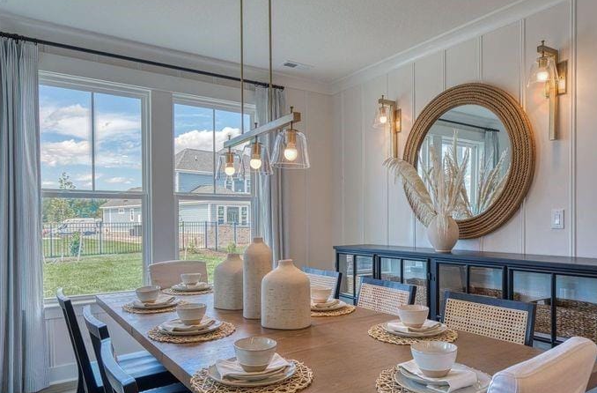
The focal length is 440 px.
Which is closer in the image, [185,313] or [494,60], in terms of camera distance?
[185,313]

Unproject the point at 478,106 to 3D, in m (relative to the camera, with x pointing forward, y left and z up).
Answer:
(3.33, -1.39, 0.69)

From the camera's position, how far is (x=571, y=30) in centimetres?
277

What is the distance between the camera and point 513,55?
10.2 feet

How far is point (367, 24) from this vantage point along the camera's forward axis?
11.0ft

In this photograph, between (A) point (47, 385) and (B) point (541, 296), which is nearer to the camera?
(B) point (541, 296)

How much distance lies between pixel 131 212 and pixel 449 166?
8.94 ft

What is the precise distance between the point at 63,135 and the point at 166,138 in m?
0.81

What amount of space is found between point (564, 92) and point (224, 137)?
2.90m

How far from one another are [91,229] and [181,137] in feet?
3.72

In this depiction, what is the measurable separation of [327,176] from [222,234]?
4.50ft

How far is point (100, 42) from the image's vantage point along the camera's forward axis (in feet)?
12.1

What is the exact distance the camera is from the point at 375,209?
4298 mm

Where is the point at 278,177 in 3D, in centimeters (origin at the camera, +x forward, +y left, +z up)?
(442, 20, 19)

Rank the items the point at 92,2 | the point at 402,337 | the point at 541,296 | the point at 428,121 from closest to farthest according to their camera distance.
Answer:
1. the point at 402,337
2. the point at 541,296
3. the point at 92,2
4. the point at 428,121

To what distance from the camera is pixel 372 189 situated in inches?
172

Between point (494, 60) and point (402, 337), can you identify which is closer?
point (402, 337)

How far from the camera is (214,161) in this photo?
424 cm

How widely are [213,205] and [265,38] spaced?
5.31 feet

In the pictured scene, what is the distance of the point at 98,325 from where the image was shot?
1.57 meters

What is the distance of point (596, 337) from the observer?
2261mm

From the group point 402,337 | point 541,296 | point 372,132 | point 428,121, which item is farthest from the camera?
point 372,132

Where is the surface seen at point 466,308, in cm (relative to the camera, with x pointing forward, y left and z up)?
(199, -78, -52)
